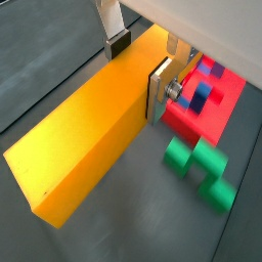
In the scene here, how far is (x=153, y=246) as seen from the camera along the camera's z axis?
1.108 feet

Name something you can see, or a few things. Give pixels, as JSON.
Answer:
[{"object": "board", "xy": [210, 103]}]

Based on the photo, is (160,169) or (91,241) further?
(160,169)

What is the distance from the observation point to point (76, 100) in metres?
0.13

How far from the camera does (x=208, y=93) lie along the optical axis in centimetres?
37.1

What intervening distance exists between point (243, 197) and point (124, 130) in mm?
382

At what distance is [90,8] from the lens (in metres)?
0.56

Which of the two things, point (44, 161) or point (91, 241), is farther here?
point (91, 241)

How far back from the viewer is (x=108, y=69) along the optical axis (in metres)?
0.15

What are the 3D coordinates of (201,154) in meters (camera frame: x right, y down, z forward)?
(0.145, 0.036, 0.316)

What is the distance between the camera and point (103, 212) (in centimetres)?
36.3

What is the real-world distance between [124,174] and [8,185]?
0.28 m

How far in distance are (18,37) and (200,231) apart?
606 millimetres

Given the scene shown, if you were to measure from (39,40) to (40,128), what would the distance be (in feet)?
1.52

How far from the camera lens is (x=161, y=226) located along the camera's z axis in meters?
0.35

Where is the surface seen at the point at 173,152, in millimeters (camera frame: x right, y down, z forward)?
(108, 38, 380)

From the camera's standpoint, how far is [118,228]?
350 millimetres

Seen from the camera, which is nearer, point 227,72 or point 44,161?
point 44,161
